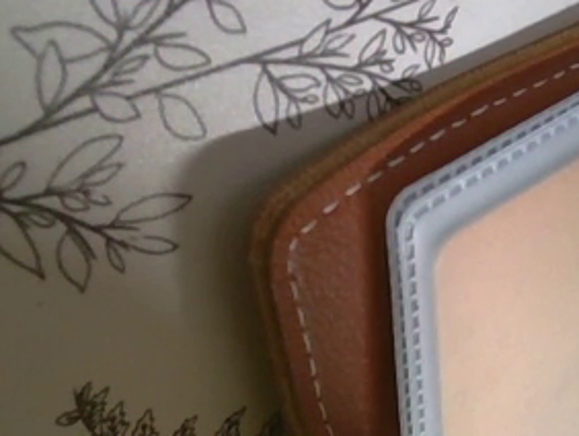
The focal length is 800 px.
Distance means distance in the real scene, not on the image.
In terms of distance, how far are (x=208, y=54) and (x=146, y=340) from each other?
25 mm

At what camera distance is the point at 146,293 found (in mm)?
68

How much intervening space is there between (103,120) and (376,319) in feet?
0.105

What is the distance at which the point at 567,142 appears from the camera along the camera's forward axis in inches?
3.15

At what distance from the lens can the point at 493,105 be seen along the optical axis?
0.076m

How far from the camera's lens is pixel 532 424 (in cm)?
9.9

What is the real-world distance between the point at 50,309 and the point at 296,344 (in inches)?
0.83

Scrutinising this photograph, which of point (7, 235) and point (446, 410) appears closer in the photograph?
point (7, 235)

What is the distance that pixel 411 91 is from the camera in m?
0.077

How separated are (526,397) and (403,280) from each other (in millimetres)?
33

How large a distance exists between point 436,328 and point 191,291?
24mm

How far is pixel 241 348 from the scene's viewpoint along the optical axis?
7.7cm

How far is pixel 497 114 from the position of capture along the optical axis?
77mm

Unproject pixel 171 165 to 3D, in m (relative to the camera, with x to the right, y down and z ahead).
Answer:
(-0.009, -0.004, 0.064)

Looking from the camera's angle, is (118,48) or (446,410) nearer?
(118,48)

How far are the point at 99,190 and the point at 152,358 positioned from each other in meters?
0.018

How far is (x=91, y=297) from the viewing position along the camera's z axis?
6.5 centimetres

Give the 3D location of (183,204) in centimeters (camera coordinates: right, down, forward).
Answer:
(-0.9, -0.1, 6.6)

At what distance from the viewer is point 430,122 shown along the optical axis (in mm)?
72

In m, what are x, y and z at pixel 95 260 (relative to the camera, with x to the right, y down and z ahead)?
(-0.015, 0.003, 0.064)
